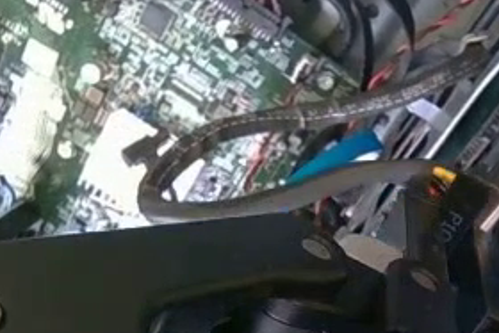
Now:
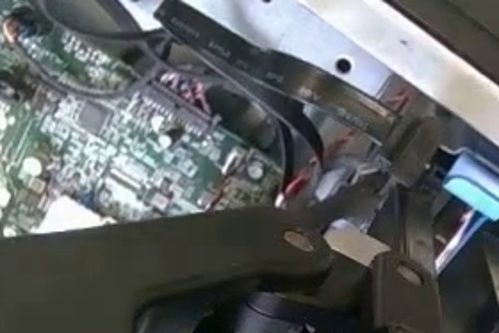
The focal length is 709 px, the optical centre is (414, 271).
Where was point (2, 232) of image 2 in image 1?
[56, 150]
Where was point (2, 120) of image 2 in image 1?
[59, 24]
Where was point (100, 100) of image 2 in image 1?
[163, 0]
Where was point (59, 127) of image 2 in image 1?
[119, 32]
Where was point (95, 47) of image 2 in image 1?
out of view
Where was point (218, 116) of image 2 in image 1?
[288, 19]
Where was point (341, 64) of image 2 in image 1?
out of view
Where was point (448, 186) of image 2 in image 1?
out of view
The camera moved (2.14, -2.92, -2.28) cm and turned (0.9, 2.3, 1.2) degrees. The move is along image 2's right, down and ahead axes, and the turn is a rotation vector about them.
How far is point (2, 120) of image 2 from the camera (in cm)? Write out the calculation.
In image 1: (59, 24)
Lens distortion: too large to triangulate
Depth by eye ≈ 31.6 cm
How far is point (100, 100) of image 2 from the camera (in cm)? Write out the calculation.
In image 1: (163, 0)
Lens distortion: small
Corrected for the turn = (163, 0) rotated by (-0.9, -2.3, -1.2) degrees = (126, 14)
Shift in y = 14 − 100 = -86 px
Pixels from centre = 14 − 271 = -257 px
Depth = (focal length × move down − pixels from centre × move ahead) / shift = (709 × (-2.92) − (-257) × (-2.28)) / (-86) = (-2070.28 − 585.96) / (-86) = -2656.24 / (-86) = 30.9 cm
